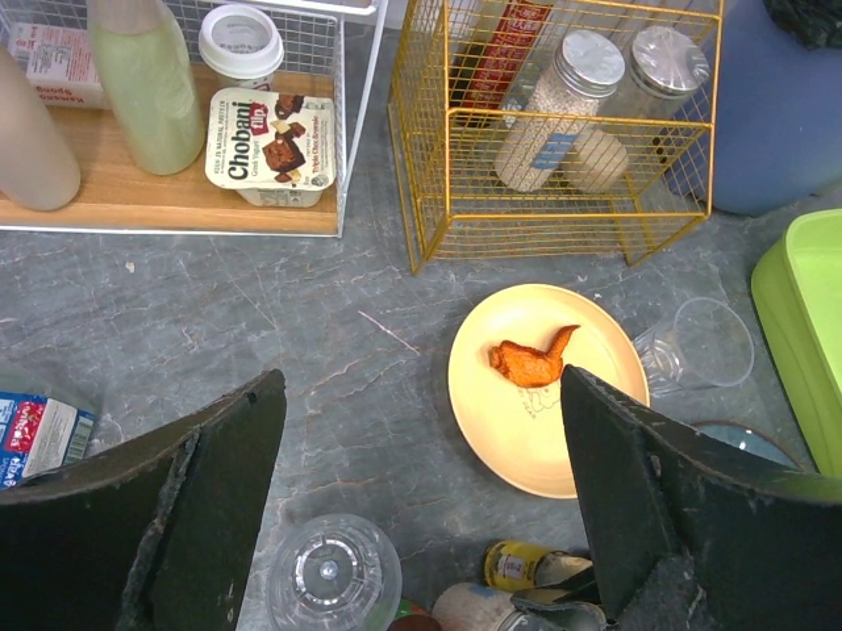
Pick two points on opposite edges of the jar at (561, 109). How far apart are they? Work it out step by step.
True size ≈ 15.5 cm
Opposite edges: (514, 188), (604, 37)
Size in pixels = √((604 - 514)² + (188 - 37)²) = 176 px
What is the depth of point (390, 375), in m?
0.465
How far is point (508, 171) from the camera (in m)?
0.514
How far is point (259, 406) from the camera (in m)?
0.126
